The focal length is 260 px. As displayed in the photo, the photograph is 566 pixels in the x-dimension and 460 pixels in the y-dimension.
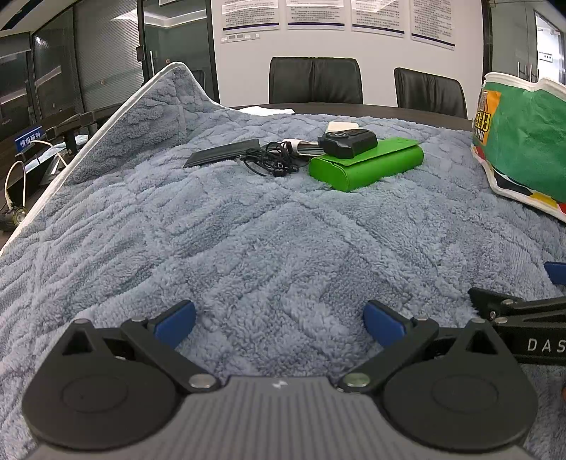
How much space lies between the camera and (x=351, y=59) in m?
1.09

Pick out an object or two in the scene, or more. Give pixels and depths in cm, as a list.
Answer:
- green pouch (367, 162): 24.7 cm
- black remote (348, 142): 24.2 cm

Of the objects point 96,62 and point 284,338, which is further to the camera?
point 96,62

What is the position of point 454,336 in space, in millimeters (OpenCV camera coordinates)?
(61, 35, 75)

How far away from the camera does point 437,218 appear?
19.0cm

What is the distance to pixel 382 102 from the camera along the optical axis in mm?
2430

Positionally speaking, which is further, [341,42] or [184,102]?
[341,42]

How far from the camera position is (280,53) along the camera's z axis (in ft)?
7.22

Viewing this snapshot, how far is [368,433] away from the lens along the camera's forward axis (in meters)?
0.04

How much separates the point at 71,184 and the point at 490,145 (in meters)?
0.53

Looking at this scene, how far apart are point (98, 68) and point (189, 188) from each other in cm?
356.4

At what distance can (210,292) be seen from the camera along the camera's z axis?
0.14m

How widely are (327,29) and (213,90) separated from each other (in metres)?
1.36

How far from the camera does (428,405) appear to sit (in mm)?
44

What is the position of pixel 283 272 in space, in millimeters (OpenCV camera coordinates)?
(1, 19, 152)

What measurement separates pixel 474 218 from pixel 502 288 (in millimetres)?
83

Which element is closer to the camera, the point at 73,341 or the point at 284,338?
the point at 73,341

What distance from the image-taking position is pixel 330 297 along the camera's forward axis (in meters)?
0.14
